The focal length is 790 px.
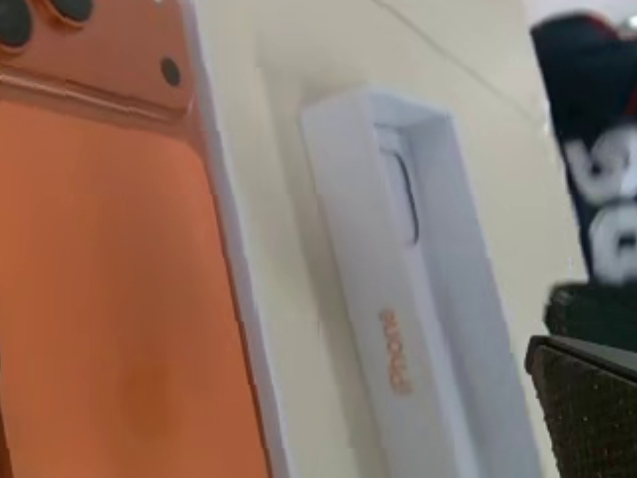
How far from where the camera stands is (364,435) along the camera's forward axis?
27.0cm

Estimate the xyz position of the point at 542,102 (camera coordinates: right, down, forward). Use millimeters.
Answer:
(186, -114, 706)

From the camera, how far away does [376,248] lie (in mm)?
282

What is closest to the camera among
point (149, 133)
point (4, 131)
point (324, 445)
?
point (4, 131)

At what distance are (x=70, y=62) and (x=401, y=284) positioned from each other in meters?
0.159

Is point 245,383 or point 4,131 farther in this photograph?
point 245,383

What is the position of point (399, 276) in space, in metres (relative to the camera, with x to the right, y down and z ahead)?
(0.027, 0.013, 0.279)

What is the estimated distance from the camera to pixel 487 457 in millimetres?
349

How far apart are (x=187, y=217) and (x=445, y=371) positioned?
0.658 ft

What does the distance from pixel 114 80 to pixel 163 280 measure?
43 millimetres

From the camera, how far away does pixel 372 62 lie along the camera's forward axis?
1.208ft

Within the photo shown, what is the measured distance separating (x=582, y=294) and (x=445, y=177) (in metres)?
0.197

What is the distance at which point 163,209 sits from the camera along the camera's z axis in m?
0.165

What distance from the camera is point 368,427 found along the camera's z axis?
275mm

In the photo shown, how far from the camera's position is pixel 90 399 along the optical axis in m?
0.129

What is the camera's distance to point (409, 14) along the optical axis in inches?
17.03

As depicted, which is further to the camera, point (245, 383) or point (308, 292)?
point (308, 292)

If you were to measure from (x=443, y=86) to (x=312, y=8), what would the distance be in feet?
0.489

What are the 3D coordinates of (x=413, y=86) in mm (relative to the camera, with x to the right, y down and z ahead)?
(46, -76, 411)

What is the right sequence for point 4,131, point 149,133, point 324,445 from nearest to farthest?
point 4,131, point 149,133, point 324,445

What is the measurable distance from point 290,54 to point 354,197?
59mm

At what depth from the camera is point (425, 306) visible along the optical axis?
344 mm

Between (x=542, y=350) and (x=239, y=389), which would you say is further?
(x=239, y=389)
